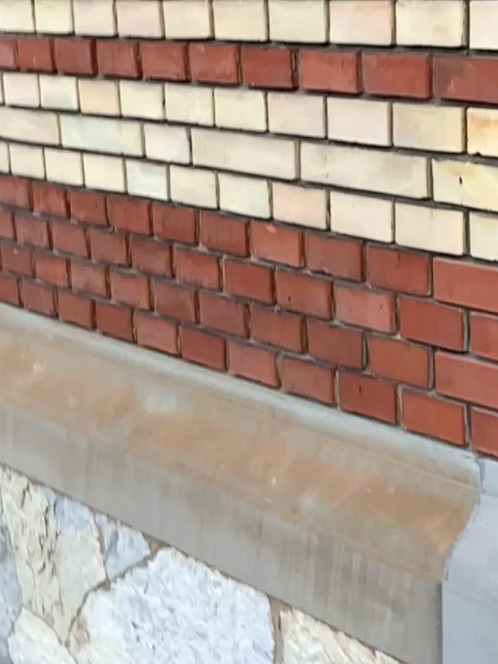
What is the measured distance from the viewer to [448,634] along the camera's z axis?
1.82 meters

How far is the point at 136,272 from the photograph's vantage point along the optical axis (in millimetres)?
2390

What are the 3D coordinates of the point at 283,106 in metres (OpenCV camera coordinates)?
(0.05, -0.35, 1.98)

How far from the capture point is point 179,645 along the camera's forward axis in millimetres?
2398

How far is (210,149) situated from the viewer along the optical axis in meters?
2.14

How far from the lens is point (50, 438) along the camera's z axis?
2553 millimetres

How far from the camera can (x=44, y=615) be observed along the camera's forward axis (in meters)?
2.70

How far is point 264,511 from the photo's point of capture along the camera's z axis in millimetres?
2103

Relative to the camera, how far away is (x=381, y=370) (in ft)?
6.45

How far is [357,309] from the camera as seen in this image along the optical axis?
1969 mm
